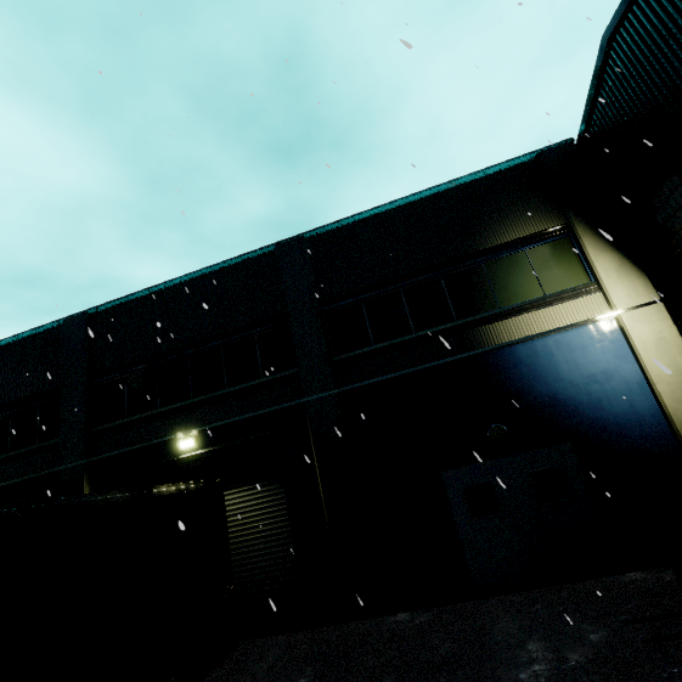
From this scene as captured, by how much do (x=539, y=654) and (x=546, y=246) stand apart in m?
8.85

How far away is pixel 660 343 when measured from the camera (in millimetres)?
8726

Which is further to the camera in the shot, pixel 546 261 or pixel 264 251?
pixel 264 251

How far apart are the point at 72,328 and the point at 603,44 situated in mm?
16848

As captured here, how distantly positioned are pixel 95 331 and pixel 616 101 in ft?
53.1

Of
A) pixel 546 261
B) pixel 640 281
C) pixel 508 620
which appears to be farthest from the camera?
pixel 546 261

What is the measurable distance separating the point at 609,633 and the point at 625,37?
1104cm

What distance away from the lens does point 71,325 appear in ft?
43.9

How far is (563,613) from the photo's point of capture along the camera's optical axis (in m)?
6.77

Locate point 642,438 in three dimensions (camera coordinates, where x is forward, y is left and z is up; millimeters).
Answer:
(8524, -6623, -2118)

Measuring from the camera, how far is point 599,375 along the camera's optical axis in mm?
9062

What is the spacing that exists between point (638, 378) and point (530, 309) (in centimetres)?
278

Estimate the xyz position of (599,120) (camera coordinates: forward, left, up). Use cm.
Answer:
(956, -646, 552)

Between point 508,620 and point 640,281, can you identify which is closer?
point 508,620

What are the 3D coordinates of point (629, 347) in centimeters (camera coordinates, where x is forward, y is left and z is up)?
(905, -674, -12)

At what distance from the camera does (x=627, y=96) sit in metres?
8.37

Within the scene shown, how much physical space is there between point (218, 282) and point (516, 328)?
8.97 meters

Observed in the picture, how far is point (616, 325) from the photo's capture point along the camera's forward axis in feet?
30.3

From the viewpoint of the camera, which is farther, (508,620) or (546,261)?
(546,261)

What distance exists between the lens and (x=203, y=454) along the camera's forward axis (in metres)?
11.5

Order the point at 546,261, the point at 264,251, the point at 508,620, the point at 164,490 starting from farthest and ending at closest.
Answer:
the point at 264,251
the point at 546,261
the point at 164,490
the point at 508,620

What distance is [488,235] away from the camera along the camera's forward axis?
1066 centimetres

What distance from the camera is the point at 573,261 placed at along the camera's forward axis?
10.0 m
